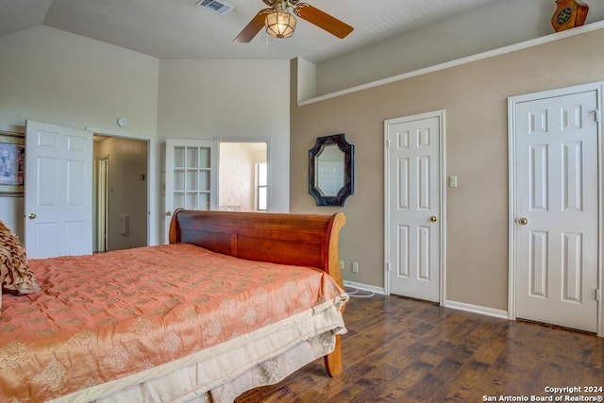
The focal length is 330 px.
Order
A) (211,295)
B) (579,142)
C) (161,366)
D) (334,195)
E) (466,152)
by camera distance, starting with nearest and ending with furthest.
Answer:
(161,366), (211,295), (579,142), (466,152), (334,195)

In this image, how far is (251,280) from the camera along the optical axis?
1.65 metres

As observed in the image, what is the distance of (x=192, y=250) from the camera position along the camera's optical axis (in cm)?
256

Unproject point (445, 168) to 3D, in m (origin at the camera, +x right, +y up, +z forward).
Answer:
(1.51, 0.35, 3.42)

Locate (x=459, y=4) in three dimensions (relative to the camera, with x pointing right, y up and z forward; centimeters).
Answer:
(166, 208, 343)

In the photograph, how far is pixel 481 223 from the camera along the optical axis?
320 cm

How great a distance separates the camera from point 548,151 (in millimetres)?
2844

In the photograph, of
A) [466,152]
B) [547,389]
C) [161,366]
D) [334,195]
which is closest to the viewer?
[161,366]

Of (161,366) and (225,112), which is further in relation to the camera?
(225,112)

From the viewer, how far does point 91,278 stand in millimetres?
1687

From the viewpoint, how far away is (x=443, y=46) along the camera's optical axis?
377 cm

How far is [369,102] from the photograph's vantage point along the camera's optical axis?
4035mm

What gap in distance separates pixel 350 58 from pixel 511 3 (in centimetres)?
193

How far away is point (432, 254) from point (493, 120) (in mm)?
1464

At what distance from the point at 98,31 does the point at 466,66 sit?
4.32 meters

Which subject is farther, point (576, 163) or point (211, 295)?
point (576, 163)

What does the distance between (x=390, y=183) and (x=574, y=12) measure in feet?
7.12

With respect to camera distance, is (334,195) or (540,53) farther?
(334,195)

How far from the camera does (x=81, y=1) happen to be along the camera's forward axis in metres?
3.40

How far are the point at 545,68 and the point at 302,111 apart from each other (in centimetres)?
285

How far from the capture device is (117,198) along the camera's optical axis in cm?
647

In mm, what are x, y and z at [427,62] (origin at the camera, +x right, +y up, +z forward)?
(1504, 1657, 3887)

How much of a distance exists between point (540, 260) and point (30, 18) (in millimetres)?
5500
